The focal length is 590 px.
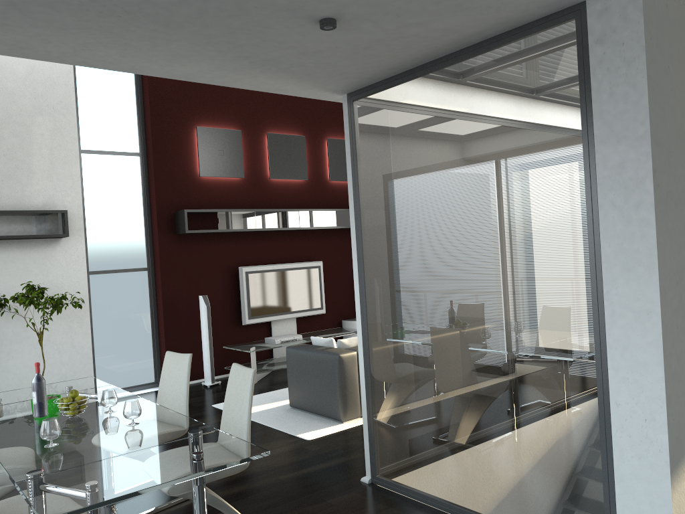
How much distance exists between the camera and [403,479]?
3878 mm

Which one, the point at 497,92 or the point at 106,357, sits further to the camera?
the point at 106,357

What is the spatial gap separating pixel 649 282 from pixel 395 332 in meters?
1.66

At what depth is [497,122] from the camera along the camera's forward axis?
3.16 metres

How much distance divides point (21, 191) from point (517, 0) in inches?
235

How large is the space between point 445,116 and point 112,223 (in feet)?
17.7

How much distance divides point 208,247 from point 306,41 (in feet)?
17.7

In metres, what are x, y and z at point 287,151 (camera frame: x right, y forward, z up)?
(-0.82, 8.89, 1.58)

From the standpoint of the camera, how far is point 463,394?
11.3ft

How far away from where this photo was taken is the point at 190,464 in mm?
2570

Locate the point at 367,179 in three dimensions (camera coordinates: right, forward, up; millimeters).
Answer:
(169, 3990, 520)

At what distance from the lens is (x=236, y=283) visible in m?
8.34

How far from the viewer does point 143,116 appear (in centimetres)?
779

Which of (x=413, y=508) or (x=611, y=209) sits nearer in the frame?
(x=611, y=209)

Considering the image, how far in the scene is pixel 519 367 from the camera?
3134 mm

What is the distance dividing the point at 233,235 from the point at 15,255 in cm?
275

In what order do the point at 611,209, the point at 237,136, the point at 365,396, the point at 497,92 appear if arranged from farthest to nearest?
the point at 237,136, the point at 365,396, the point at 497,92, the point at 611,209

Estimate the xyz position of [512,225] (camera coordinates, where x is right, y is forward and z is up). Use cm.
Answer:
(89, 312, 16)

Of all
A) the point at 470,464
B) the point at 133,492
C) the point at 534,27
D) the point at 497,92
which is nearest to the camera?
the point at 133,492

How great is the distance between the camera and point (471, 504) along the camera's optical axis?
3.44 m

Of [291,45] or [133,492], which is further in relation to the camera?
[291,45]

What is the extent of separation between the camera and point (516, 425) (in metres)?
3.17

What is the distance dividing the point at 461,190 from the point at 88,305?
5339 mm
